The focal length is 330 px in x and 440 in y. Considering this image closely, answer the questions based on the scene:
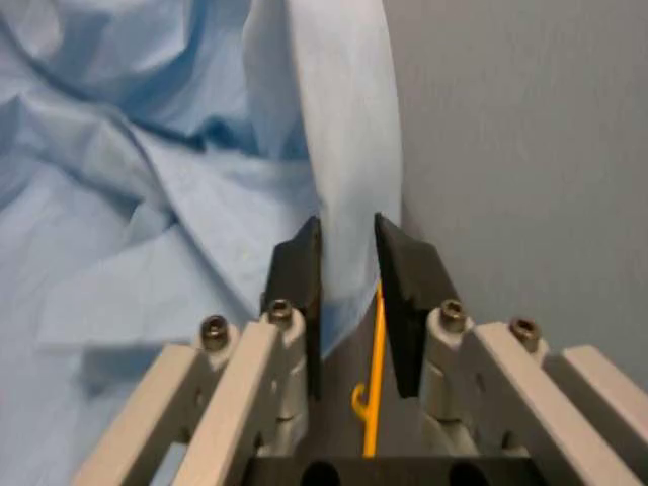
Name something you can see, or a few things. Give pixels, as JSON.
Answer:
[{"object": "yellow hanger", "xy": [377, 376]}]

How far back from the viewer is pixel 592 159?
33.5cm

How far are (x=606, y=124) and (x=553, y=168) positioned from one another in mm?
55

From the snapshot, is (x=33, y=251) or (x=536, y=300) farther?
(x=536, y=300)

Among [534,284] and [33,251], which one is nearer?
[33,251]

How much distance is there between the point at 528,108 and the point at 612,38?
8.5cm

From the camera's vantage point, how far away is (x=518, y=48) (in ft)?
1.31

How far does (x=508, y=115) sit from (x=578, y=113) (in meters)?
0.08

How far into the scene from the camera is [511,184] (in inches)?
15.96

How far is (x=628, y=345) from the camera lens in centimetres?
31.1

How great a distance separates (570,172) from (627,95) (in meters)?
0.07

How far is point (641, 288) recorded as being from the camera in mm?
303

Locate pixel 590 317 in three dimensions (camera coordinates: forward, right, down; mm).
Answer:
(336, 281, 56)

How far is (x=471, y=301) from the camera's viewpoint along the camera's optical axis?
44.6 cm

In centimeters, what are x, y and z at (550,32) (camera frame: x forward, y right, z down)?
(37.0, 26.4, -18.3)

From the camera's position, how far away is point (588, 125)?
0.34 m

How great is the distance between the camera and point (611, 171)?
32.2cm
